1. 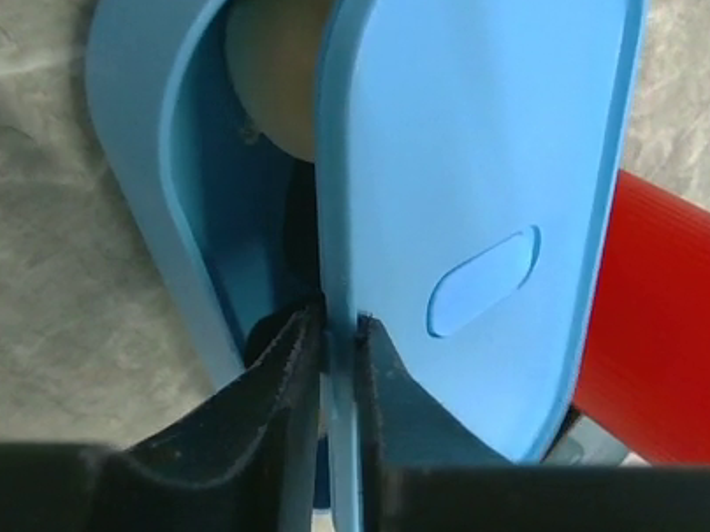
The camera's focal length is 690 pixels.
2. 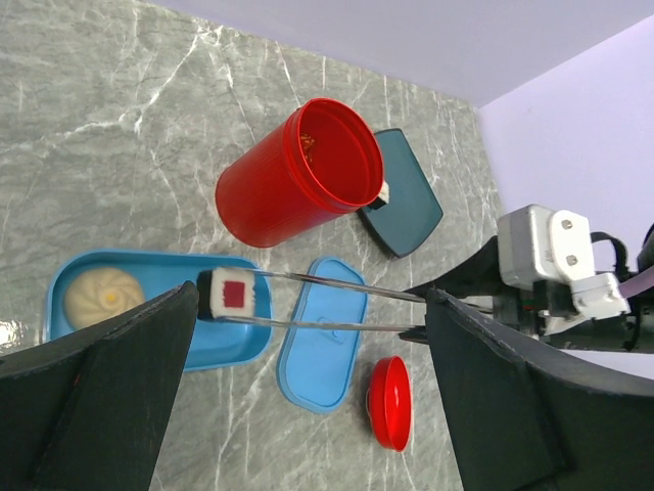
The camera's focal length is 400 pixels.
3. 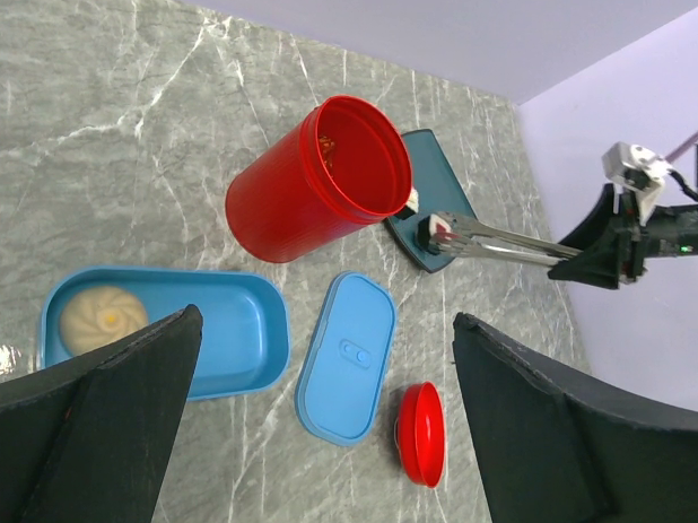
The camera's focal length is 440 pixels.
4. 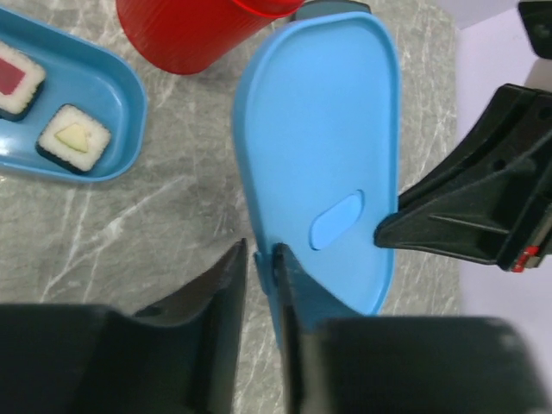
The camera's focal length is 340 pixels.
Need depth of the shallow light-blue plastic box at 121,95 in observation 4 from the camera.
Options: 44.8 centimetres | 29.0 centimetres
29.0 centimetres

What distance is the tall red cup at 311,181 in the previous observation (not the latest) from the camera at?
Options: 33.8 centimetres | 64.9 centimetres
33.8 centimetres

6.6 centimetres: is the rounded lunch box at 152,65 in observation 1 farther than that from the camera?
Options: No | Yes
Yes

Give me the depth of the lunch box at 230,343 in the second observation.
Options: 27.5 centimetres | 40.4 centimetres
40.4 centimetres

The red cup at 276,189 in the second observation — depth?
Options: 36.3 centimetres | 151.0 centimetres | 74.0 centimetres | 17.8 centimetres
36.3 centimetres

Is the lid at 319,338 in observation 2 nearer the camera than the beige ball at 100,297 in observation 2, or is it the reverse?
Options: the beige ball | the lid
the beige ball

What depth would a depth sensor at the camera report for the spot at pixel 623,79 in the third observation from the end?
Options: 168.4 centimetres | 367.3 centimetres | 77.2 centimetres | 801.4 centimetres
77.2 centimetres

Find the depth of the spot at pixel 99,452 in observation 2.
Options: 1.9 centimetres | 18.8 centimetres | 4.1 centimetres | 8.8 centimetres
8.8 centimetres

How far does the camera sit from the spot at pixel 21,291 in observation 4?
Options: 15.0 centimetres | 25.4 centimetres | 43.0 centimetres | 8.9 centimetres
25.4 centimetres

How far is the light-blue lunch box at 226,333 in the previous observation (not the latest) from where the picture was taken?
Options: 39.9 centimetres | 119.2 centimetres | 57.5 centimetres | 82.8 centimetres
39.9 centimetres

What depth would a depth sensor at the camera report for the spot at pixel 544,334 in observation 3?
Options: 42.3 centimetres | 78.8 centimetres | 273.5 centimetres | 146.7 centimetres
78.8 centimetres

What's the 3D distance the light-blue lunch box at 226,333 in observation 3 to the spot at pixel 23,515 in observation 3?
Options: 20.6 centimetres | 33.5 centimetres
33.5 centimetres

